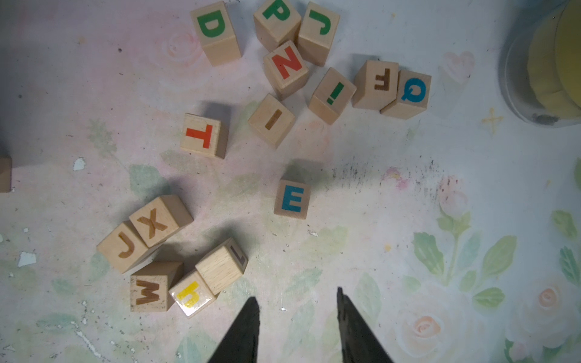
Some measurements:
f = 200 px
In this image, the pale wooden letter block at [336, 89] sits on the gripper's right.
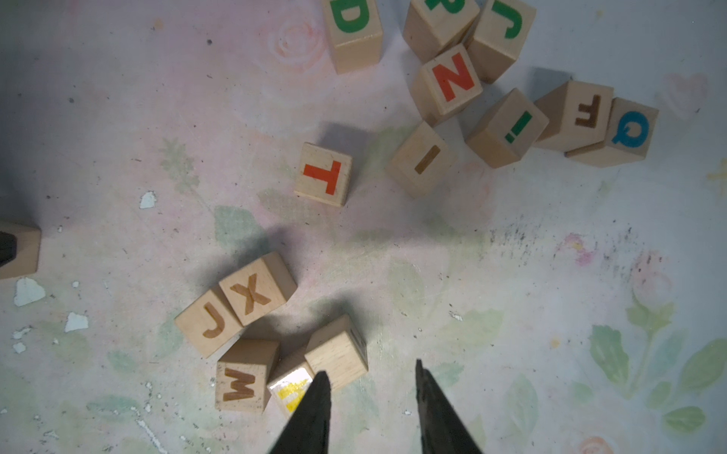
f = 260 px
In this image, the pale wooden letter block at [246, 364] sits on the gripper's left.
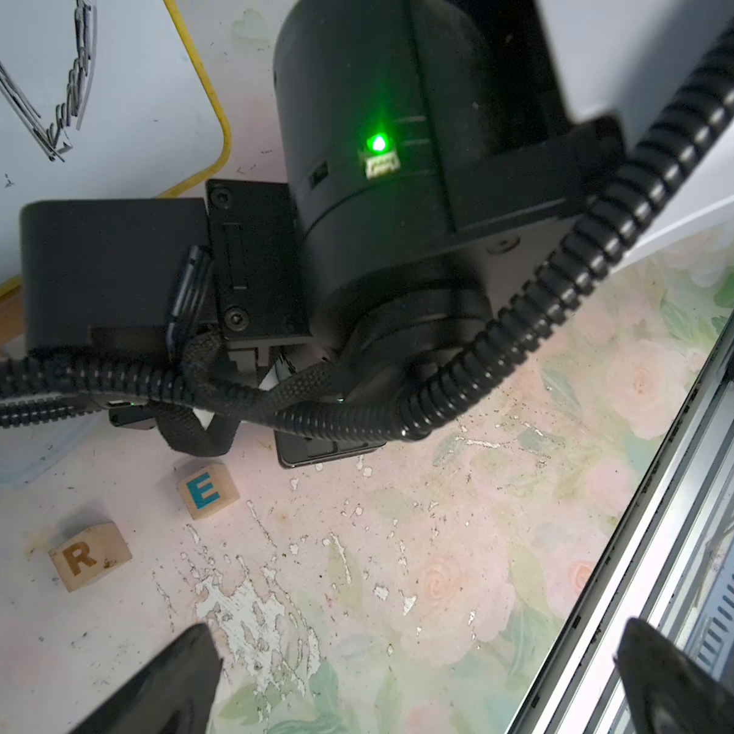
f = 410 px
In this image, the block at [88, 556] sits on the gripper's left.
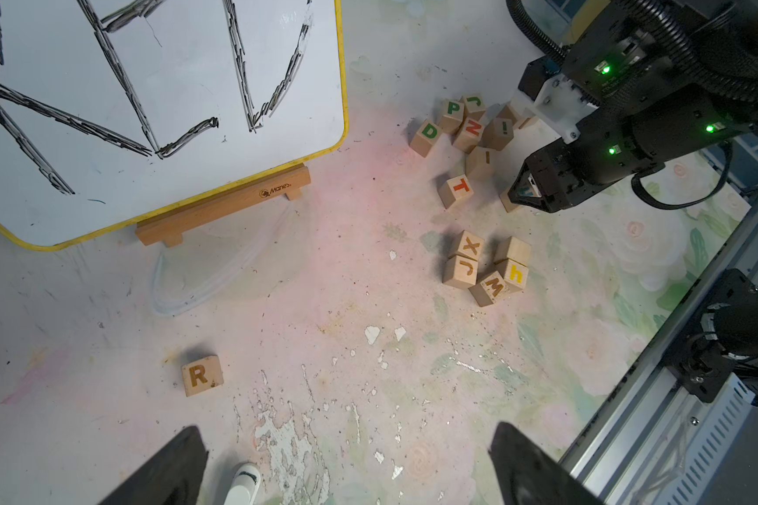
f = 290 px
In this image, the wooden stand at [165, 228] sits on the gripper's left.
